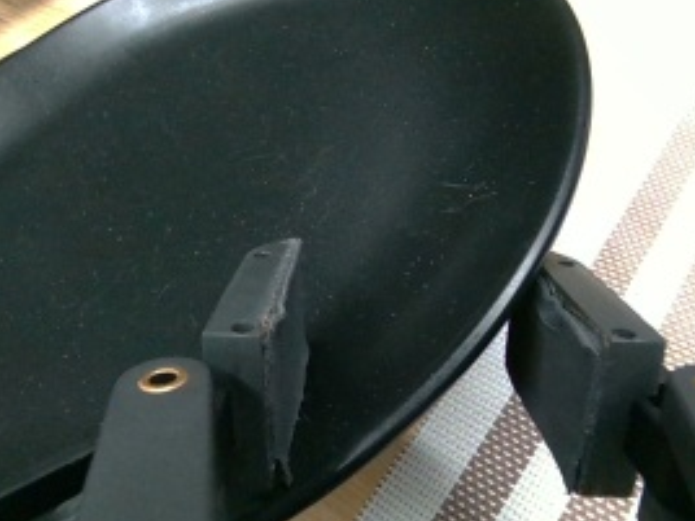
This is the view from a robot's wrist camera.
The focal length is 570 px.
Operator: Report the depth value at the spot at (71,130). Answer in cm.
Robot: Approximately 20.5 cm.
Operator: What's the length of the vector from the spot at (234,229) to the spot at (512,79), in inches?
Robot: Approximately 3.4 in.
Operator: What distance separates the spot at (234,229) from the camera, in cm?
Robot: 16.5 cm or so.
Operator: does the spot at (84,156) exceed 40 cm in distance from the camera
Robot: nope
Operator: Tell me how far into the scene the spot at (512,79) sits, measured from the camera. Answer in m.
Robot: I'd say 0.129 m.
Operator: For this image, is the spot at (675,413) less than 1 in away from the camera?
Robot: nope
